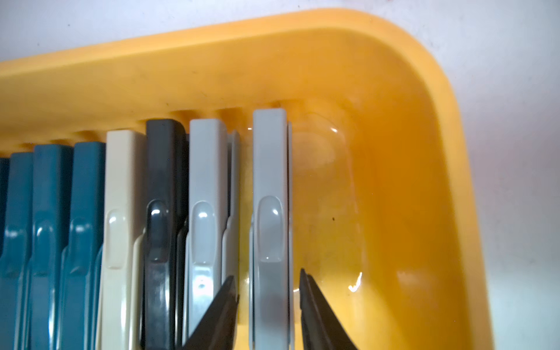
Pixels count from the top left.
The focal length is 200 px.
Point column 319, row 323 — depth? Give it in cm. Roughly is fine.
Around 6 centimetres
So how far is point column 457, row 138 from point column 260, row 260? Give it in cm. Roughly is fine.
Around 10 centimetres
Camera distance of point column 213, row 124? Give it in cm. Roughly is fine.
Around 13 centimetres
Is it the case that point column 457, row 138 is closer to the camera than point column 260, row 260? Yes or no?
Yes
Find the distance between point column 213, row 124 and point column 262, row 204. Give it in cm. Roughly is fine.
Around 6 centimetres
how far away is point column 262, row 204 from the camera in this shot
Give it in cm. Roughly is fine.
Around 11 centimetres
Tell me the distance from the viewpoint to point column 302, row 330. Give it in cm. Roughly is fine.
Around 6 centimetres
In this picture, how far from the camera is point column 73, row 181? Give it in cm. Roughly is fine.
Around 14 centimetres
